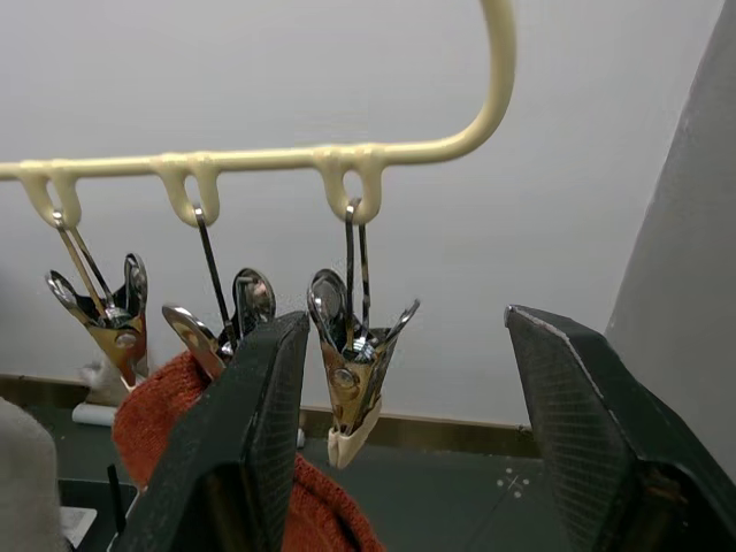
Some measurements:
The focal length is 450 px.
[request] Which is further off, the spot at pixel (718, 81) or the spot at pixel (626, 442)? Return JSON.
[reply] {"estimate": "spot at pixel (718, 81)"}
[request] quick q: the spot at pixel (569, 535) under 100 millimetres from the cam? Return JSON.
[reply] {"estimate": true}
[request] Guess how far the spot at pixel (592, 390) is from the lens. Give it in millimeters. No need to be exact. Return JSON.
[reply] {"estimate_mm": 69}
[request] camera to the spot at pixel (680, 145) distance pls
Give it in millimeters. No need to be exact. Return JSON.
[reply] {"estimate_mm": 659}
[request] I'd like to know the distance between the spot at pixel (718, 81) and the spot at pixel (714, 159). Give it in millimeters. No need to be exact. Return JSON.
[reply] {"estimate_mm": 103}
[request] Tell me the distance between the camera and the spot at pixel (714, 159). Give it in millimeters. No need to be exact. Return JSON.
[reply] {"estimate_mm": 606}
